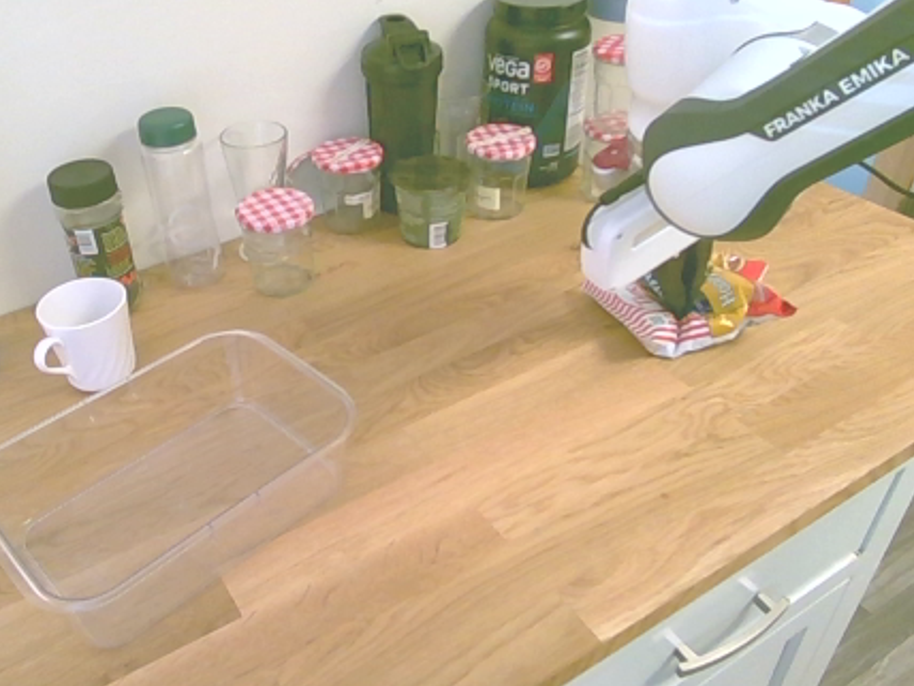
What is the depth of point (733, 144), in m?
0.48
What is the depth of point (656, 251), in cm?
70.9
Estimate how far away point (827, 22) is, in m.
0.52
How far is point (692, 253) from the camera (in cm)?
76.1
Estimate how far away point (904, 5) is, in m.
0.39
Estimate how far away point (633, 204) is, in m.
0.68
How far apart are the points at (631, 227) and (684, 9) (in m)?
0.18
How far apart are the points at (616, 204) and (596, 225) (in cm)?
2.2
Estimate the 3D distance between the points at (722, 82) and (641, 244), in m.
0.19
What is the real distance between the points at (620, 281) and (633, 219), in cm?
6.1
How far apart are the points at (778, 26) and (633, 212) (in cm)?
17.3
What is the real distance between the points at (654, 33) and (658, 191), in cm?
11.8
